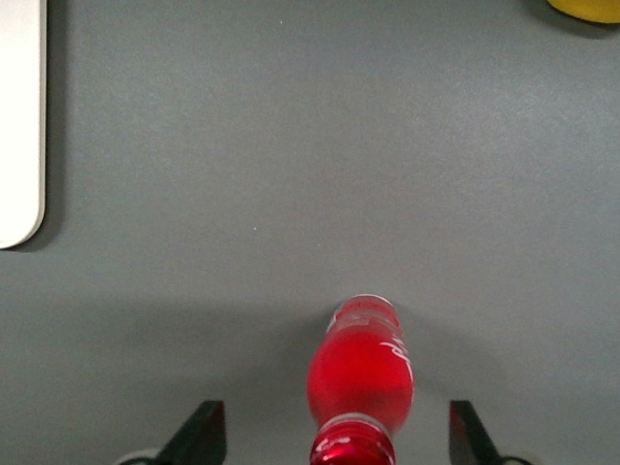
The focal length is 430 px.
To reach the bottle, how far do I go left or right, up or down, forward or back? Answer in a sentence.

Relative to the jaws and in their own frame, the bottle is 0.4 inches right, 0.1 inches up and 0.8 inches forward.

